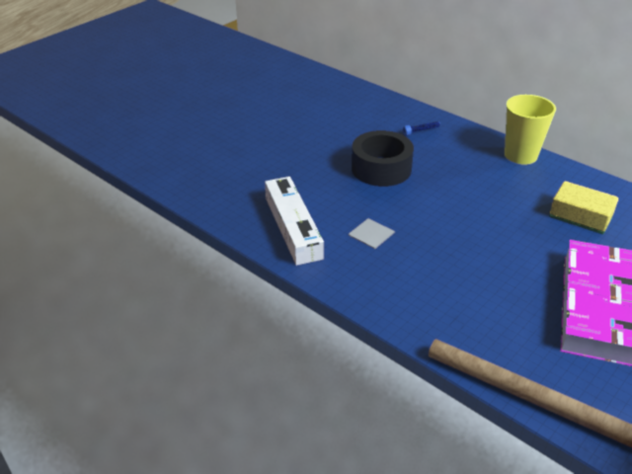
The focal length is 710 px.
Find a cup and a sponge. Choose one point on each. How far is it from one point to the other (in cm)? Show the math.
Cup: at (526, 128), depth ≈ 123.3 cm
Sponge: at (583, 207), depth ≈ 112.5 cm
Gap in the image plane ≈ 15.2 cm
Depth gap = 123.3 - 112.5 = 10.8 cm
Distance = √(gap in the image plane² + depth gap²) = √(15.2² + 10.8²) = 18.6 cm
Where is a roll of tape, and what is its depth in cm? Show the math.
Position in the image: (382, 167)
Edges: (352, 158), (412, 158)
Size in the image = 412 - 352 = 60 px
Actual size ≈ 10.3 cm
Distance = focal length × actual size / size in the image = 710 × 10.3 / 60 = 121.9 cm
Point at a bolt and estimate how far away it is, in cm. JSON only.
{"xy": [420, 127], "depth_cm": 136.6}
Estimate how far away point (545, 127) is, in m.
1.238
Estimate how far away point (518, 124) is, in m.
1.235
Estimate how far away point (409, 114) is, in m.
1.431
